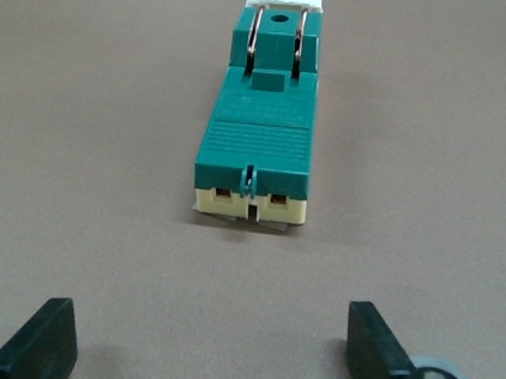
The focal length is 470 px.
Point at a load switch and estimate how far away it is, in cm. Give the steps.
Position in the image: (265, 121)
Edge pixels: (218, 94), (316, 104)
Size in pixels = √((316 - 218)² + (104 - 94)²) = 99 px
True size ≈ 4.3 cm
Distance from the camera = focal length · true size / size in pixels = 470 · 4.3 / 99 = 20.4 cm
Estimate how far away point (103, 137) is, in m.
0.230
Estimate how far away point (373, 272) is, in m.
0.170
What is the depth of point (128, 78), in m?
0.272
